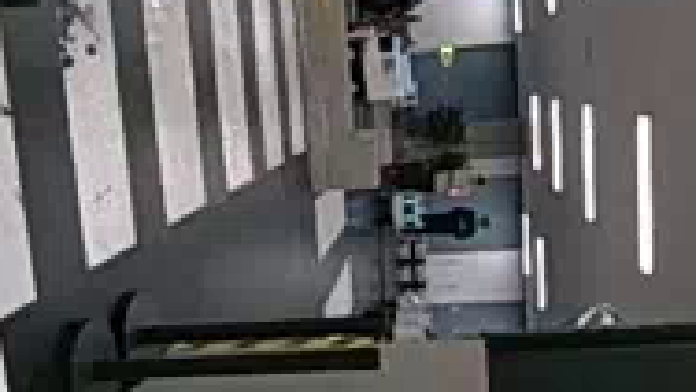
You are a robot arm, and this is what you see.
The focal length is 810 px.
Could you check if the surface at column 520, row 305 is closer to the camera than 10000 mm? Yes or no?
No
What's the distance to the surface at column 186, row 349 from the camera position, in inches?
122.5 in
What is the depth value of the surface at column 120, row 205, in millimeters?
2757 mm
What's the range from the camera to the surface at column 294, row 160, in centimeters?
599.0 cm
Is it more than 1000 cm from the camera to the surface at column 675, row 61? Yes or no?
No
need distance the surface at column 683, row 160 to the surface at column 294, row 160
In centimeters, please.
269.9 cm
